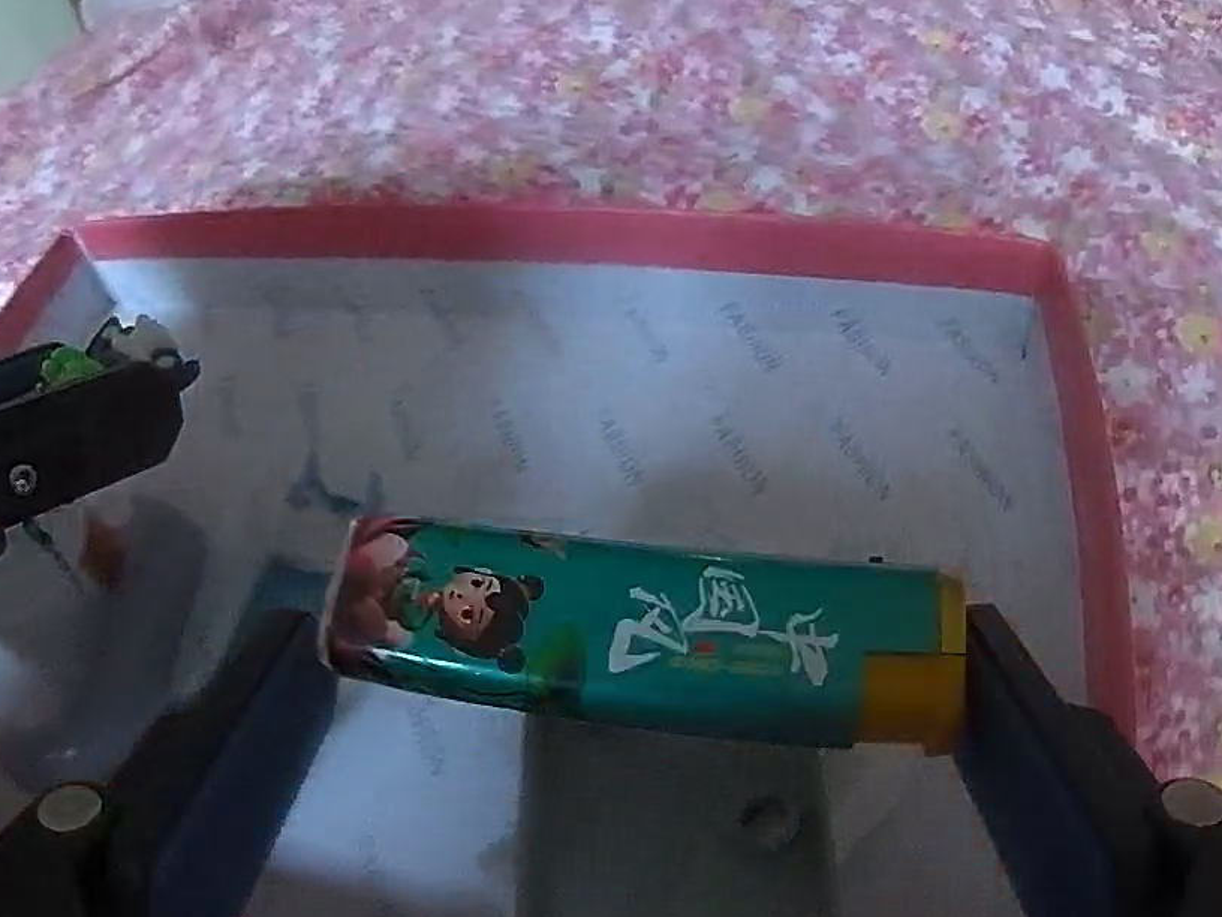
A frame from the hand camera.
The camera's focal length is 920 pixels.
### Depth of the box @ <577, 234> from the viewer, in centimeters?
22.1

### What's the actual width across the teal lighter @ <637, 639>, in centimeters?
2.2

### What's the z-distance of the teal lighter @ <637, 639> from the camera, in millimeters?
101

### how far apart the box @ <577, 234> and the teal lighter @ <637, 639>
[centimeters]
13.6

